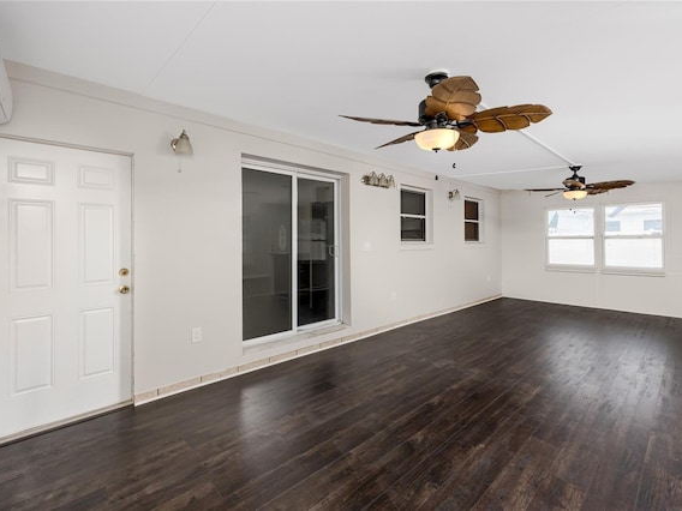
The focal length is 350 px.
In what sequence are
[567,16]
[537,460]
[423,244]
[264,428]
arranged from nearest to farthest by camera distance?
1. [567,16]
2. [537,460]
3. [264,428]
4. [423,244]

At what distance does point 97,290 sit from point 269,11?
2.35 m

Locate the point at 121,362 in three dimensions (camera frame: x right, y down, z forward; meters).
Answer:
(-1.73, 0.85, 2.86)

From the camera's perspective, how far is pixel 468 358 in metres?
3.83

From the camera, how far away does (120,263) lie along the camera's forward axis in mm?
2861

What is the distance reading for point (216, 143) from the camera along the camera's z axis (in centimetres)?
330

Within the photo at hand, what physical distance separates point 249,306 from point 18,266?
1.87m

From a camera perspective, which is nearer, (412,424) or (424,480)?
(424,480)

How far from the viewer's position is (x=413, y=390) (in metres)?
3.03

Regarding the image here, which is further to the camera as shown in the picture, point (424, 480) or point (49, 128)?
point (49, 128)

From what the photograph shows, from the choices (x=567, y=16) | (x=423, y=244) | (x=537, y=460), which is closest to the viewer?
(x=567, y=16)

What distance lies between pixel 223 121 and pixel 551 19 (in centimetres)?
269

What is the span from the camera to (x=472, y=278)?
269 inches

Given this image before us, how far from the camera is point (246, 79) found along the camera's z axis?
2.53 metres

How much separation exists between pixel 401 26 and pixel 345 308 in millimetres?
3402

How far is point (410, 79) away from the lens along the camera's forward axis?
2407 mm

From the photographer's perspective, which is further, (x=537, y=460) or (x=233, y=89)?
(x=233, y=89)

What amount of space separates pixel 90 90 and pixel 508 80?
3.02m

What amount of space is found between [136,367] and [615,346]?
5248 millimetres

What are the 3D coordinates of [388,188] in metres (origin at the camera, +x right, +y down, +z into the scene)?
(0.70, -0.96, 5.01)

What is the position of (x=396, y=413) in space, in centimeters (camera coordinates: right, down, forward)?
(43, 120, 263)

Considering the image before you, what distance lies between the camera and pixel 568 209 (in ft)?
22.8

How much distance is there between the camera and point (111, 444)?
7.60ft
